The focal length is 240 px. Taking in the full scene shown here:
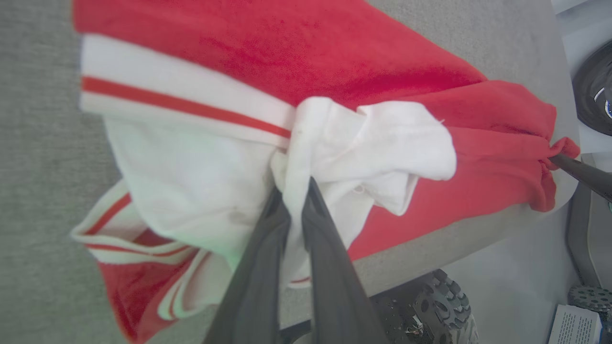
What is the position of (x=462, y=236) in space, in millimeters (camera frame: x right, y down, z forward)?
(159, 74, 231)

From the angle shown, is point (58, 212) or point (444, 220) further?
point (444, 220)

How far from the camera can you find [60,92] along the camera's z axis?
8.4 cm

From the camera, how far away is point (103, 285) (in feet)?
0.302

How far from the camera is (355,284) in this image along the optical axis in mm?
60

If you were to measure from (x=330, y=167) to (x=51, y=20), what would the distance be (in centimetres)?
12.6

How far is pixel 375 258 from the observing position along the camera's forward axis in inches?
6.82

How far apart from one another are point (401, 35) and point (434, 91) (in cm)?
4.7

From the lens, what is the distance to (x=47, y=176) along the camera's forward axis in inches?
3.26

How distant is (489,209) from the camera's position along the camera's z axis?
0.238 meters

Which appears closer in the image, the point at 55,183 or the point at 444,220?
the point at 55,183

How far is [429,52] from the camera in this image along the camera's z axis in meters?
0.158

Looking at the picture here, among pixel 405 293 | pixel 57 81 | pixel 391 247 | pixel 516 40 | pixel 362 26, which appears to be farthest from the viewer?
pixel 405 293

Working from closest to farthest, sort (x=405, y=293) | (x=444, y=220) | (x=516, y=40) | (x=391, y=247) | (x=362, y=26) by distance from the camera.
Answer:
1. (x=362, y=26)
2. (x=391, y=247)
3. (x=444, y=220)
4. (x=516, y=40)
5. (x=405, y=293)

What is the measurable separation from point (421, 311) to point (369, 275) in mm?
418

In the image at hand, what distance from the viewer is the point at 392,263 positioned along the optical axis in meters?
0.185

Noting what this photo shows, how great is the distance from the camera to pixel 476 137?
0.617 feet

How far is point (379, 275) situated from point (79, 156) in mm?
192

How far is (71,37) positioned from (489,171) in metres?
0.303

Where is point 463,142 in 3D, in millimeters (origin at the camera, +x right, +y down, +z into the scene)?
(125, -17, 182)

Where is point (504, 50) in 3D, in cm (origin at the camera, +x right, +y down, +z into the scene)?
(21.4, -12.1, 24.2)

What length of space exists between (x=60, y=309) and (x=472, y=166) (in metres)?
0.274

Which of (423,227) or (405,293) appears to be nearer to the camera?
(423,227)
